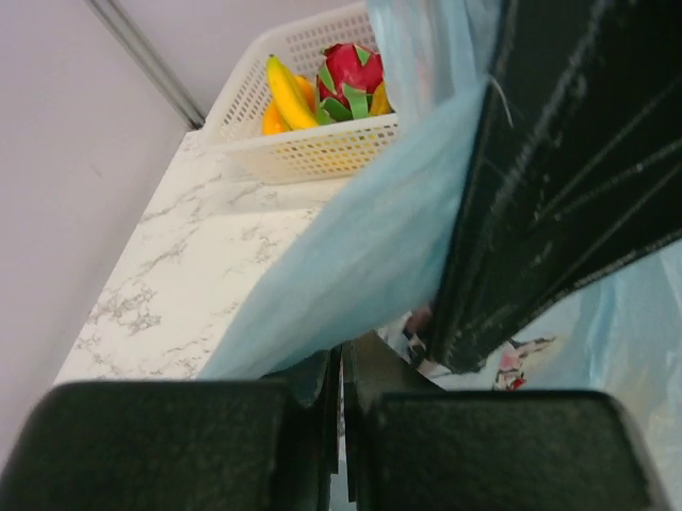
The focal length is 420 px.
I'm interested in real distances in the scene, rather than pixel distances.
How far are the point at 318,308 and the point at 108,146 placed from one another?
674 mm

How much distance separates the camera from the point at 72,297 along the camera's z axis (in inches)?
22.48

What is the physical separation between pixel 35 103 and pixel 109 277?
24.7 cm

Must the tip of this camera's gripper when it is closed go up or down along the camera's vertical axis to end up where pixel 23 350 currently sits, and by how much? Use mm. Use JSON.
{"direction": "down", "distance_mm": 98}

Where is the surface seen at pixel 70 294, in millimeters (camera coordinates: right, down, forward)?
(-381, 52, 570)

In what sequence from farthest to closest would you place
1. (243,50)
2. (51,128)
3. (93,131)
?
(243,50), (93,131), (51,128)

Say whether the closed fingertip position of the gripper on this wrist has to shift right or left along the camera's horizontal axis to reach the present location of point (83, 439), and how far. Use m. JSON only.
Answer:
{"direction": "left", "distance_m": 0.018}

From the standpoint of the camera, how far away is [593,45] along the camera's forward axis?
55 millimetres

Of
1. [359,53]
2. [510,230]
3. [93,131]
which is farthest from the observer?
[93,131]

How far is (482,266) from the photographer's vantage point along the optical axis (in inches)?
3.08

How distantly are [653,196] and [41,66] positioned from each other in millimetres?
702

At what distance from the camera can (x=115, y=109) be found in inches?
25.43

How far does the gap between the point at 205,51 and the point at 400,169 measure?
28.36 inches

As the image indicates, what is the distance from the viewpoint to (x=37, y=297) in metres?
0.531

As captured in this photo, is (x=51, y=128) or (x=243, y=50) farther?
(x=243, y=50)

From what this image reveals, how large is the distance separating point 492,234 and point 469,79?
0.027 m

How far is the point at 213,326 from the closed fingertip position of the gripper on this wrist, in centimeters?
36.9

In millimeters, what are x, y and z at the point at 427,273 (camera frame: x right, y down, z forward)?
(17, 3, 90)

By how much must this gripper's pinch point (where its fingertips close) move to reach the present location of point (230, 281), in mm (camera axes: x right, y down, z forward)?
(-140, 12, 360)

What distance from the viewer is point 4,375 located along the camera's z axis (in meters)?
0.494

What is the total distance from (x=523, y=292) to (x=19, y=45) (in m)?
0.690

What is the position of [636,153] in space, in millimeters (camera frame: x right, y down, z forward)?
(51, -18, 72)

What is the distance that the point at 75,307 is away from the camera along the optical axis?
0.573m

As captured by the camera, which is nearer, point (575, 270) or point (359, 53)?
point (575, 270)

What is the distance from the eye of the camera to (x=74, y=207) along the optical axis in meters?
0.579

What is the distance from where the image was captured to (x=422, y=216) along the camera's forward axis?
0.271 feet

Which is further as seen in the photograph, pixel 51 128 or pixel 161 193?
pixel 161 193
